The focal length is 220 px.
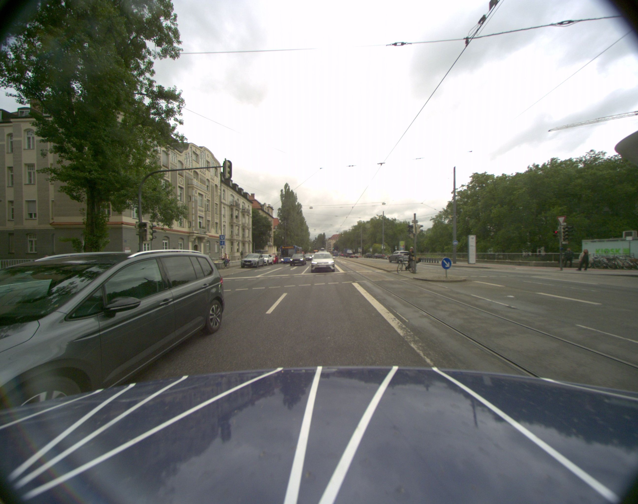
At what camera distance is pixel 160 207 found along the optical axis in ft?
38.0

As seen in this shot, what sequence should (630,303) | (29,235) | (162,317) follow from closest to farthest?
(162,317), (630,303), (29,235)

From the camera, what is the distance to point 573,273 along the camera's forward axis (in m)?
15.9

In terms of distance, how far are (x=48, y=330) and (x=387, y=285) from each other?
1008cm

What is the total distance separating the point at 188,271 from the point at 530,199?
60.7 meters

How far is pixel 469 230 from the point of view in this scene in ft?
211

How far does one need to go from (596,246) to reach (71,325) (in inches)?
1476

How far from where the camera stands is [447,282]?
10.3 m

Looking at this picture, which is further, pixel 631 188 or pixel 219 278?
pixel 631 188

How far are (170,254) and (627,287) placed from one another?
3957 centimetres

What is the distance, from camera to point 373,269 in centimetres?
1876

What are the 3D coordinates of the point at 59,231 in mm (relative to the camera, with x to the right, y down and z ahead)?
(-26890, -2403, 23068)

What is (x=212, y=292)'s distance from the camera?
4461 millimetres

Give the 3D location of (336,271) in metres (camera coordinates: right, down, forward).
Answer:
(1.25, 1.36, 17.70)

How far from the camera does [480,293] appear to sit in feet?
26.9

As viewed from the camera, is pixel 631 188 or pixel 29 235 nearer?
pixel 29 235

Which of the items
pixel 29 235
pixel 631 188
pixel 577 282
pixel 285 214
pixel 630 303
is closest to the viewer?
pixel 630 303

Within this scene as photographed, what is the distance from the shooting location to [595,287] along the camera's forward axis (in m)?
10.0

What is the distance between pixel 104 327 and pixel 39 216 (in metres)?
36.1

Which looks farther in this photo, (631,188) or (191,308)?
(631,188)

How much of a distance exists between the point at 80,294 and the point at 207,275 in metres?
1.83

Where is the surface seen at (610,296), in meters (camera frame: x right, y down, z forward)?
(9.98, 1.45, 7.72)

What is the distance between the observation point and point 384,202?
37976mm
